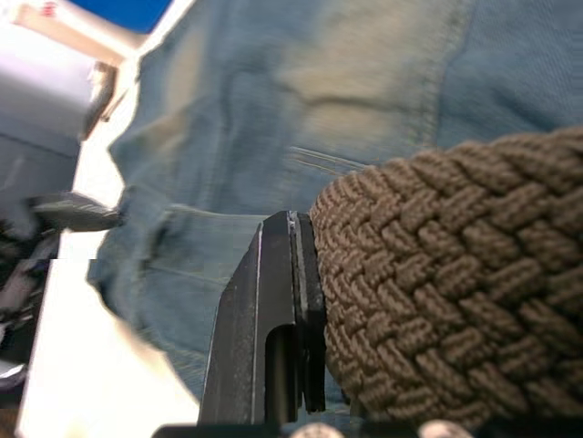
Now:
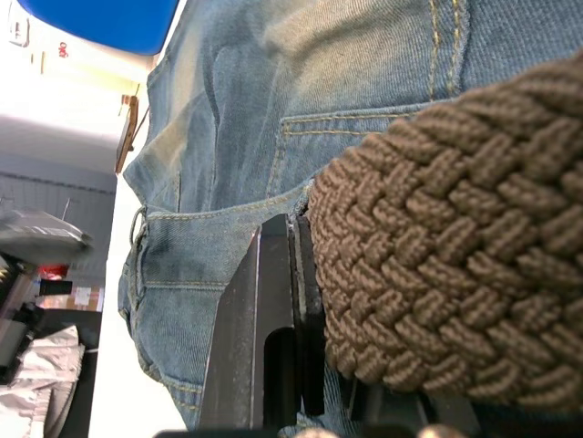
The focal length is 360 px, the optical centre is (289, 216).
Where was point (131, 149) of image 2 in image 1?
[105, 119]
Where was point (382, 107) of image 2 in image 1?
hidden
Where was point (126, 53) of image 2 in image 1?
[114, 26]
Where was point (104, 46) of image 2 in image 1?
[93, 14]
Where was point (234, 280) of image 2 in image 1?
on the gripper
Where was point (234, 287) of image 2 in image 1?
on the gripper
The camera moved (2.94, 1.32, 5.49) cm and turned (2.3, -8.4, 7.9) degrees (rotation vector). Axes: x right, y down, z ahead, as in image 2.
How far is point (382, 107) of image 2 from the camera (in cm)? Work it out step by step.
Same point in image 1: hidden, so can't triangulate
Estimated depth ~ 11.5 cm
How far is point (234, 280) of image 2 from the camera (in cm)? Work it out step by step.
Same point in image 1: it moves with the camera, so can't triangulate
Estimated depth ~ 7.3 cm
